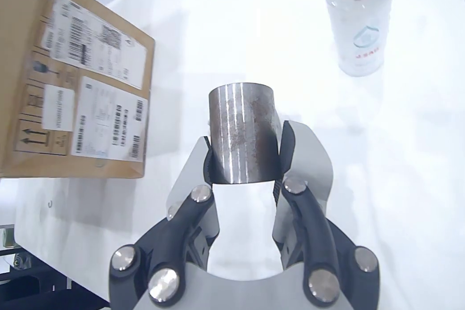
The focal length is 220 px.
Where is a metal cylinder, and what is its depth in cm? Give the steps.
Pixel: (243, 117)
Edges: (243, 82), (248, 182)
Span in pixels = √((248 - 243)² + (182 - 82)²) = 100 px
Real span ≈ 4.8 cm
Distance from the camera = focal length × real span / span in pixels = 220 × 4.8 / 100 = 10.6 cm
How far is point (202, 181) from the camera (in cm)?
9.5
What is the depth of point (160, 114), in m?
0.330
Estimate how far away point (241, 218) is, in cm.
24.1
